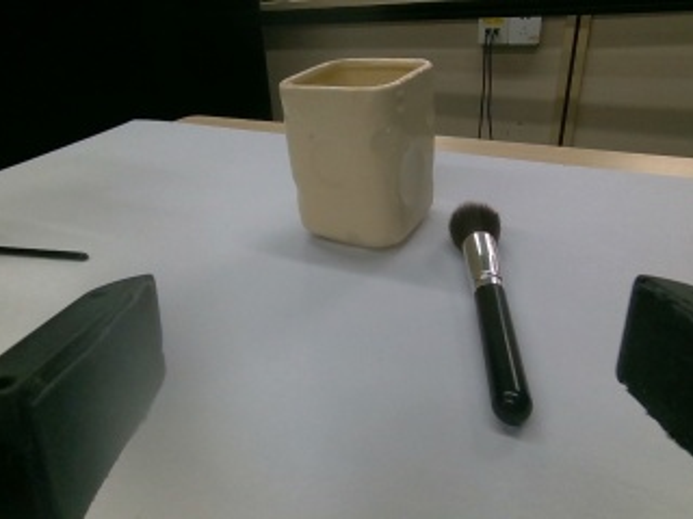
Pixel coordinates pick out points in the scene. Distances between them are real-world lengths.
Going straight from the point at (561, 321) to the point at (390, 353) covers 92 mm.
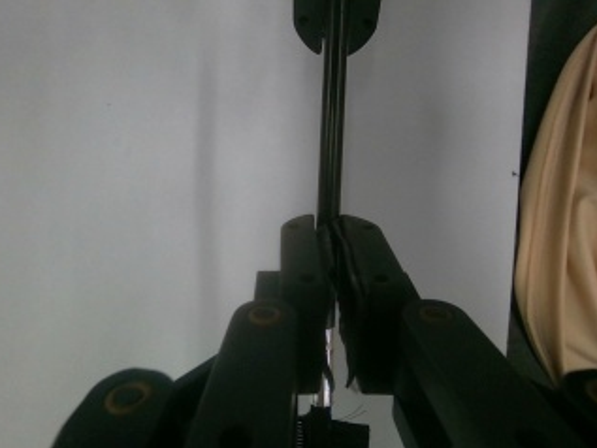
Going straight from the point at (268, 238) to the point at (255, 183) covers 22 mm.
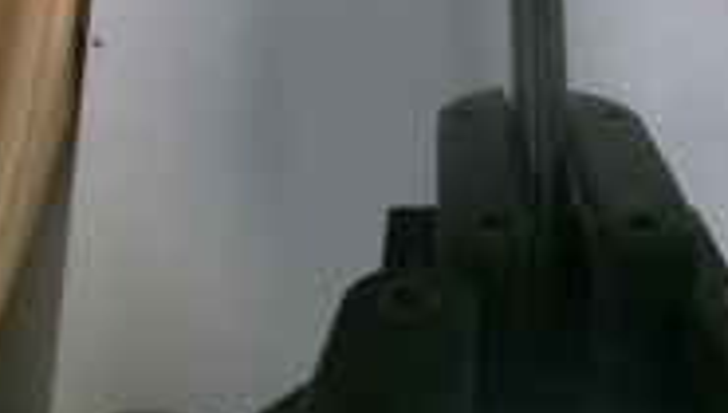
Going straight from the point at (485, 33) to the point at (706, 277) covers 91 mm.
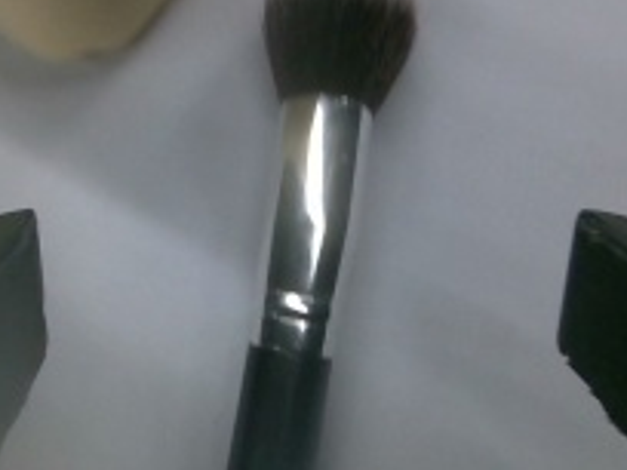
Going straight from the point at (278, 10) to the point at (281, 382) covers 76 mm.
